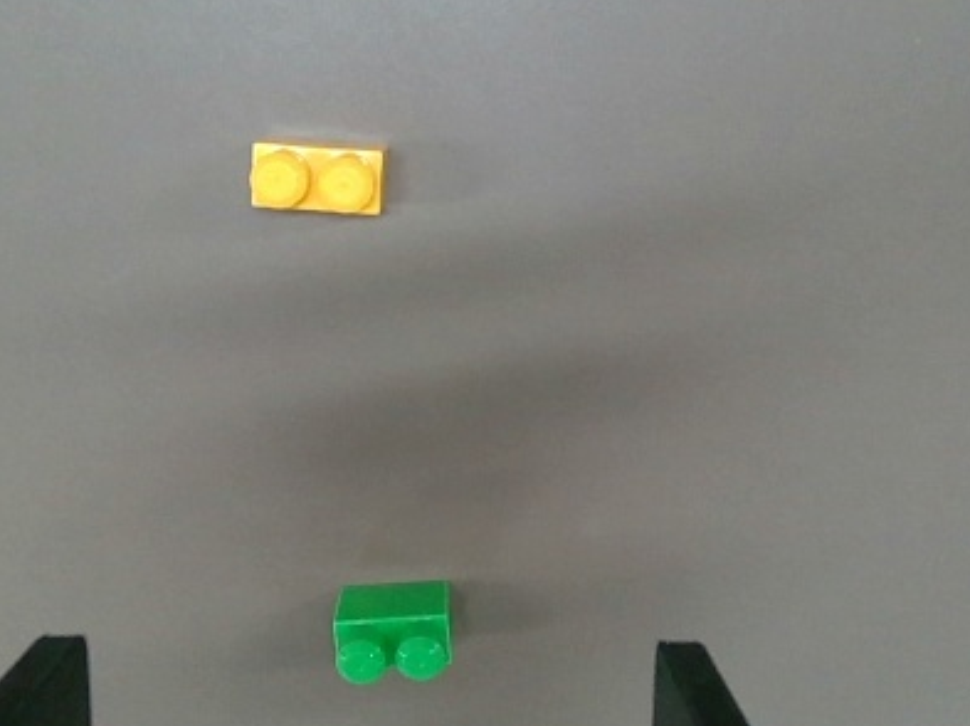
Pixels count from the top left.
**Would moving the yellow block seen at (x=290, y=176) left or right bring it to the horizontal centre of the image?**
right

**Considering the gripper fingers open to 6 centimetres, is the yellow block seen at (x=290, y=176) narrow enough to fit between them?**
Yes.

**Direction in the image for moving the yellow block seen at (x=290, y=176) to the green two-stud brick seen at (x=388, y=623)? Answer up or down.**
down

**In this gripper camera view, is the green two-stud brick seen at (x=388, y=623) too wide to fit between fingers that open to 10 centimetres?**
No.

